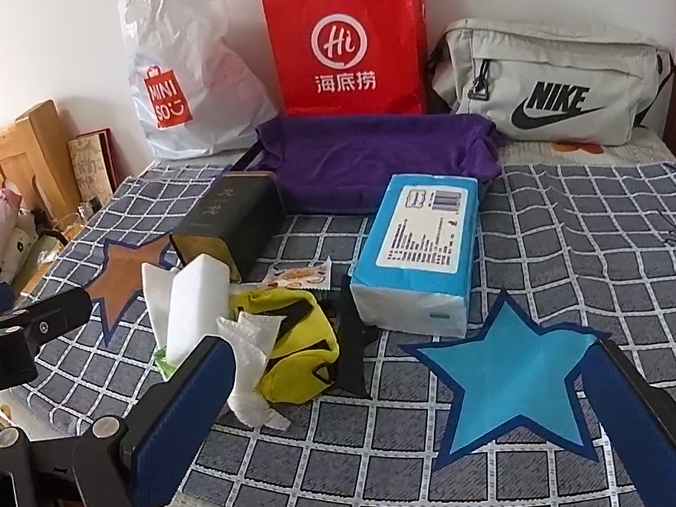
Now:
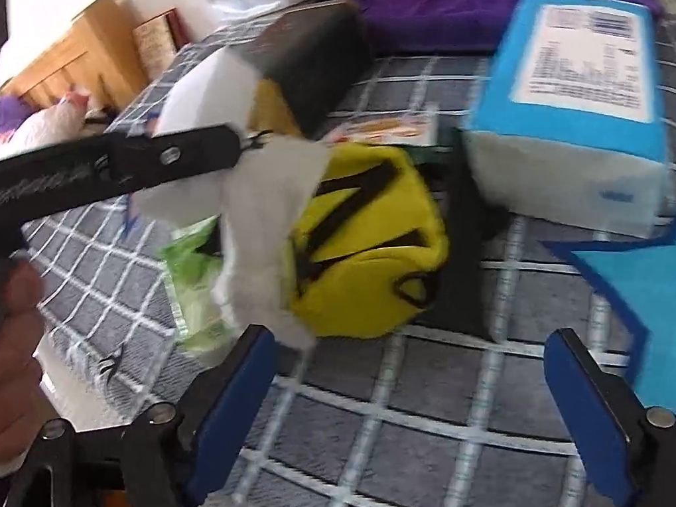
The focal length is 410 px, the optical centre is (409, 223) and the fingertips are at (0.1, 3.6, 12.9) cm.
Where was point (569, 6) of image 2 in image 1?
[421, 187]
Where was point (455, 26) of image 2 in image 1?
[345, 196]
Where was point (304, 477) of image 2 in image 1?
[270, 485]
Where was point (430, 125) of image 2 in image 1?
[328, 273]
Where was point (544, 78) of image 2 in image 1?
[397, 248]
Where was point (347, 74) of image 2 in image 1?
[269, 228]
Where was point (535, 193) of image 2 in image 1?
[392, 317]
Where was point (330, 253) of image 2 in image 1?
[274, 354]
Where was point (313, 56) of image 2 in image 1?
[247, 218]
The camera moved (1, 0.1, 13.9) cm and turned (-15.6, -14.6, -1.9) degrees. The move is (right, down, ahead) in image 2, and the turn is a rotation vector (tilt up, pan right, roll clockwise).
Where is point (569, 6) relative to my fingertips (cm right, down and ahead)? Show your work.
Match in image 1: (421, 187)
Lens distortion: too large to triangulate
Depth by eye: about 22.1 cm
Right of the camera: about 10.3 cm
Down from the camera: about -13.9 cm
From the fingertips = (right, down, depth) - fingertips = (10.3, -13.9, 22.1) - (0.1, 3.6, 12.9) = (10.2, -17.5, 9.2) cm
Between the fingers? no
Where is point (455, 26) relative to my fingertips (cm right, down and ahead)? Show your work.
Match in image 1: (345, 196)
Lens distortion: too large to triangulate
Depth by eye: about 29.0 cm
Right of the camera: about 3.6 cm
Down from the camera: about -15.3 cm
From the fingertips = (right, down, depth) - fingertips = (3.6, -15.3, 29.0) - (0.1, 3.6, 12.9) = (3.5, -18.9, 16.1) cm
Between the fingers? no
